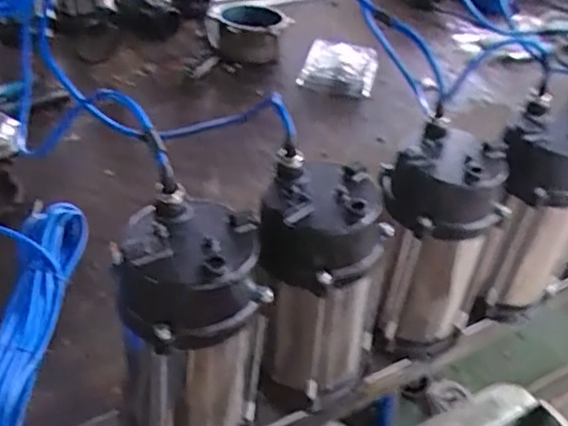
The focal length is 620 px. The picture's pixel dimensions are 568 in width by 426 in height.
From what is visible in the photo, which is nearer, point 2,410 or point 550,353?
point 2,410

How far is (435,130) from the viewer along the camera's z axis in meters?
0.664

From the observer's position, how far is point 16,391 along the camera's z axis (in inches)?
24.61

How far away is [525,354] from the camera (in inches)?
69.24

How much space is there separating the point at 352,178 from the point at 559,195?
248 millimetres

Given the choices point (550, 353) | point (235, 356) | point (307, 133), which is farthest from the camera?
point (550, 353)

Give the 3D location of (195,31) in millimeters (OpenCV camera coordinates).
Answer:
(-182, -375, 1283)

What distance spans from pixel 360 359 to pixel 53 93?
29.10 inches

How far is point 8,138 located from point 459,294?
2.273ft

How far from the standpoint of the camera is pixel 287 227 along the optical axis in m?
0.537

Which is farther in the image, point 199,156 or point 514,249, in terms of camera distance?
point 199,156

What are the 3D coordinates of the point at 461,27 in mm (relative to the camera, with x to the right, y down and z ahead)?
(397, -416, 1376)

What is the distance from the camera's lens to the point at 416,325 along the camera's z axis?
0.754 meters

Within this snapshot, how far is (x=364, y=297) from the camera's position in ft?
2.011

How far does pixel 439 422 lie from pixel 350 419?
76.3 cm

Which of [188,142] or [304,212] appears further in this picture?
[188,142]

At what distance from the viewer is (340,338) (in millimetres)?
626

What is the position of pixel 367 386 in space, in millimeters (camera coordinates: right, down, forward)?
(97, 201, 714)

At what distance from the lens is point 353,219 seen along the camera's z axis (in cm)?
53.9

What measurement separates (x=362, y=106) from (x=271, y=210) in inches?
28.19

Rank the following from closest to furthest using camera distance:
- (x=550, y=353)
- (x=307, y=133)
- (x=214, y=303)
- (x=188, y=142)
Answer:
(x=214, y=303), (x=188, y=142), (x=307, y=133), (x=550, y=353)

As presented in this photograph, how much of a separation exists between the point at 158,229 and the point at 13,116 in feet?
2.094

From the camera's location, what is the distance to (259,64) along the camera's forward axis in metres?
1.216
